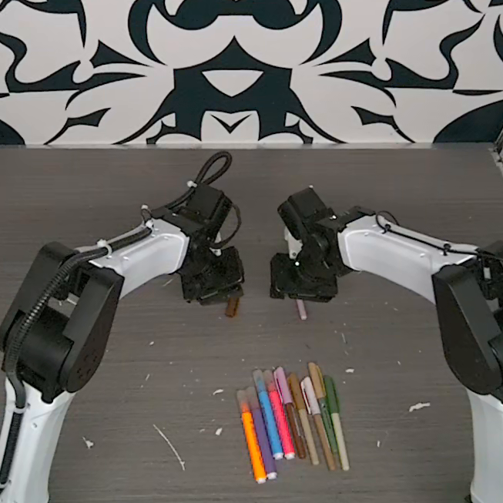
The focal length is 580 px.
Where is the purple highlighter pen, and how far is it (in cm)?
(264, 443), 84.0 cm
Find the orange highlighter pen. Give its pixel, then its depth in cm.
(252, 443), 84.1 cm
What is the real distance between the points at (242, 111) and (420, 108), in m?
0.370
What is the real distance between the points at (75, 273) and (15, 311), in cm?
7.0
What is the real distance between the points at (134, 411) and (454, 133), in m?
0.870
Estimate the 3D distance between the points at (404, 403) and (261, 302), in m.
0.268
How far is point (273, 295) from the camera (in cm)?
92.1
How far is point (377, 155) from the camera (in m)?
1.242
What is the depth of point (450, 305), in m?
0.555
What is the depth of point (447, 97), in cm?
118.8
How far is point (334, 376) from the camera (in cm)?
91.3
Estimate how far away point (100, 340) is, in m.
0.589
